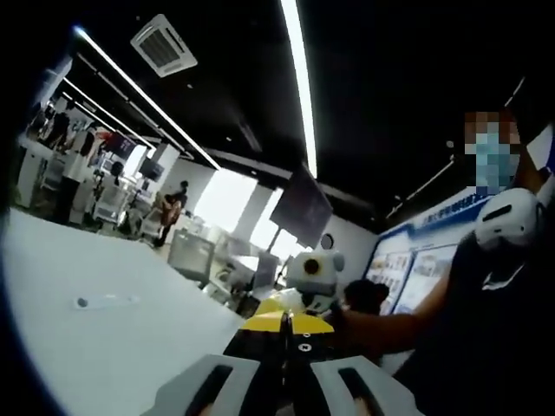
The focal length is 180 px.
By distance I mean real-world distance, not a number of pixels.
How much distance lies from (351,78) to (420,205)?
2163mm

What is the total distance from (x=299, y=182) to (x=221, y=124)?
3.41 meters

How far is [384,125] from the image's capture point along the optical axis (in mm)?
1766

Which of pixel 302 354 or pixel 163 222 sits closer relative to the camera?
pixel 302 354

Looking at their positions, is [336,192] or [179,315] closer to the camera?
[179,315]

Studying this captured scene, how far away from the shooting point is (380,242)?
12.995 ft

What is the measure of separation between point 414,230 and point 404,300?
1.18 metres

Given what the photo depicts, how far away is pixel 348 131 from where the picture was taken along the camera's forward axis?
220.0cm

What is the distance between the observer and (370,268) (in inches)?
149.00

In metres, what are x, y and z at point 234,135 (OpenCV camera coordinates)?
(-1.174, -2.018, 3.636)

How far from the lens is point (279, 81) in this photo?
1824mm

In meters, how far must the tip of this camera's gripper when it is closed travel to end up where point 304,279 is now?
0.13

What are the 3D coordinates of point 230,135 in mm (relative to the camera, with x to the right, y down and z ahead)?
(-1297, -2060, 3689)

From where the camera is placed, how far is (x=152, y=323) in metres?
0.41

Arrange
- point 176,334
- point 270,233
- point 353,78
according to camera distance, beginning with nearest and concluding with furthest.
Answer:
point 176,334 → point 353,78 → point 270,233

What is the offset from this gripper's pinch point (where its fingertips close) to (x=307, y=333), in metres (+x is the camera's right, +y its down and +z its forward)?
(0.012, 0.001, -0.047)

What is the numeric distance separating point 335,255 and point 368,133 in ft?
7.93

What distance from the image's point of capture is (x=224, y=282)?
7.558ft

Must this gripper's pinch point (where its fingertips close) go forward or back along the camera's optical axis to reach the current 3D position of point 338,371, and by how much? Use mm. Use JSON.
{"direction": "back", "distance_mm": 76}

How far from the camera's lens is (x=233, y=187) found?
5.22 metres

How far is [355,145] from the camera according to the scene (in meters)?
2.41

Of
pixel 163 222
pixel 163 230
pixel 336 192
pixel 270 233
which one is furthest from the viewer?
pixel 270 233

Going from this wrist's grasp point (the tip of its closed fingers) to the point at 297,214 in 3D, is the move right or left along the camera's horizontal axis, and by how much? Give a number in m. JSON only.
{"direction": "right", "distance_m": 0.057}

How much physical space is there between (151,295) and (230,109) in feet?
10.75

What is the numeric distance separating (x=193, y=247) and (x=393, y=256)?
3.02m

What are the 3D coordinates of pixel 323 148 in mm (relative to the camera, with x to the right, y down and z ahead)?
(602, -1293, 2846)

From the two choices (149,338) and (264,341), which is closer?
(264,341)
